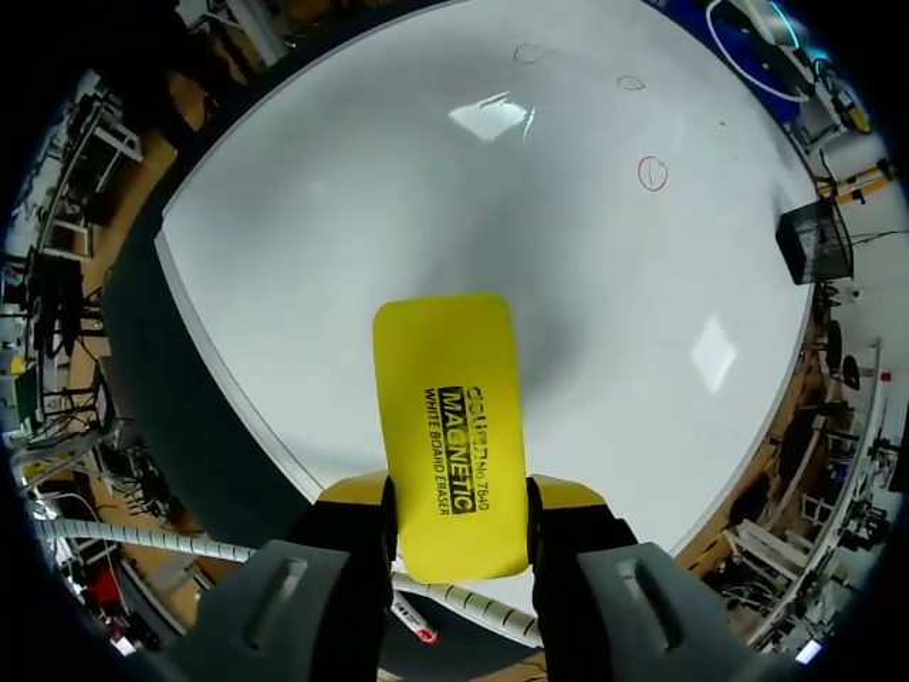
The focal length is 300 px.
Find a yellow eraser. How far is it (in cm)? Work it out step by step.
Pixel: (446, 348)
Opposite edges: (385, 445), (522, 432)
Size in pixels = sqrt((522 - 385)^2 + (445 - 432)^2) = 138 px
True size ≈ 4.5 cm
Depth = focal length * true size / size in pixels = 300 * 4.5 / 138 = 9.8 cm
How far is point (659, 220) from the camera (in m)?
0.172
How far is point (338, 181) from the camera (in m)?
0.168
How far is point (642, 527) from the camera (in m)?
0.172
